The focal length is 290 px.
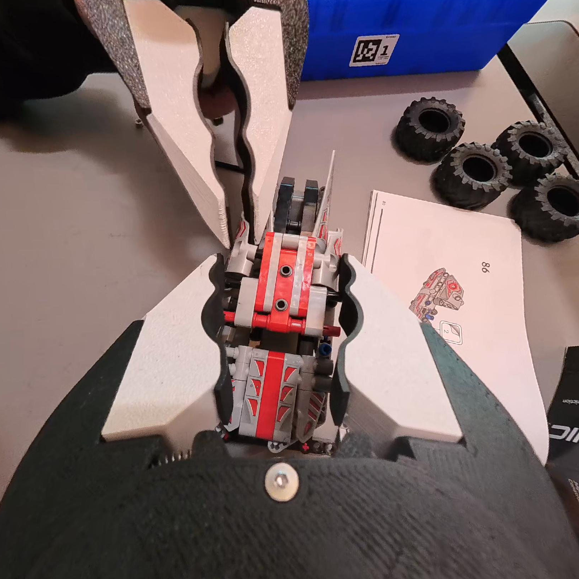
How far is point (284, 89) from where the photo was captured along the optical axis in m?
0.130

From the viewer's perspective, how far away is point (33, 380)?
0.195 meters

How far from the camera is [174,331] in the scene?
0.280 feet

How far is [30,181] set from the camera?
24.2cm

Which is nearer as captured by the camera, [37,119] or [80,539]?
[80,539]

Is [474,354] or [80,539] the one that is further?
[474,354]

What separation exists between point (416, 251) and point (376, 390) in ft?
0.650

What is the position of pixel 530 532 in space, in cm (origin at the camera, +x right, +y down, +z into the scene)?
(3.9, 4.0, 5.0)

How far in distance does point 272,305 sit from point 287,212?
0.064 m

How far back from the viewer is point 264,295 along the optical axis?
131 mm

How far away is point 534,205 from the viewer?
9.34 inches

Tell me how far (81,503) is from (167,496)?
0.054 feet

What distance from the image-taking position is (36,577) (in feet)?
0.130

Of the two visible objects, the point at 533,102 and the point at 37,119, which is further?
the point at 533,102

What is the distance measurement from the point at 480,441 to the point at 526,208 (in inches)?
10.21

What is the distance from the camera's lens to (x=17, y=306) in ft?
0.685

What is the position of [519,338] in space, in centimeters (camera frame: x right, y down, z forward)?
(17.2, 3.6, 22.2)

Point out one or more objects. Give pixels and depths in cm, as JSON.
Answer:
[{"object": "blue bin", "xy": [421, 6], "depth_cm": 23.7}]
